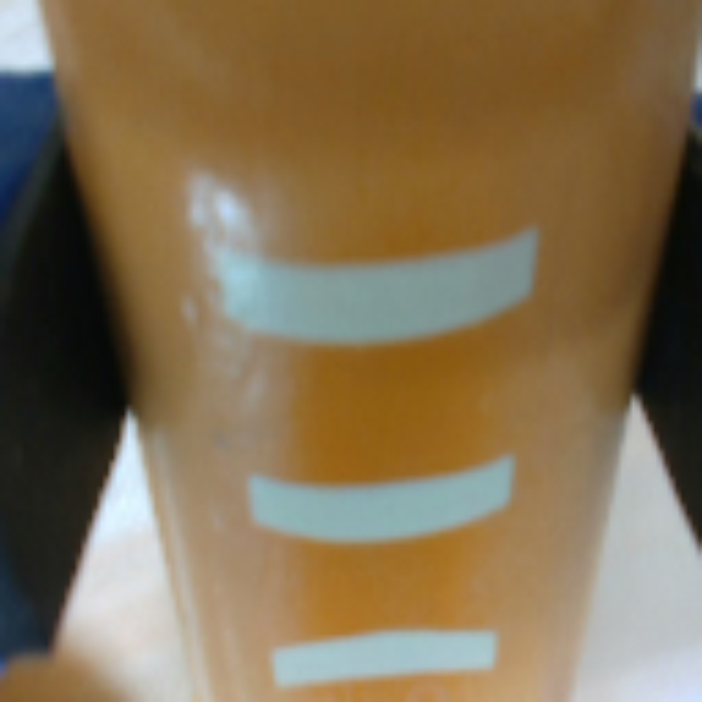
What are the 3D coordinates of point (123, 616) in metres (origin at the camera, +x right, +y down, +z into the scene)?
(-0.060, 0.053, 0.179)

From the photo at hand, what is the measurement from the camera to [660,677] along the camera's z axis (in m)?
0.21

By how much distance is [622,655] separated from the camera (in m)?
0.20

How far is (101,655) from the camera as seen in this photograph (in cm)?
18.6

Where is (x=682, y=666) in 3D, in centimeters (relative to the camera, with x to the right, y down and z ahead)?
(9.9, 7.1, 20.5)

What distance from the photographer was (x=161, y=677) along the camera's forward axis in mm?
192

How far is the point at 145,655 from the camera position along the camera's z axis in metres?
0.19

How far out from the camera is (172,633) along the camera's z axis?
0.602 ft

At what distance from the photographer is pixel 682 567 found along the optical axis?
0.18 meters

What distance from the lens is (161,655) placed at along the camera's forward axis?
187mm
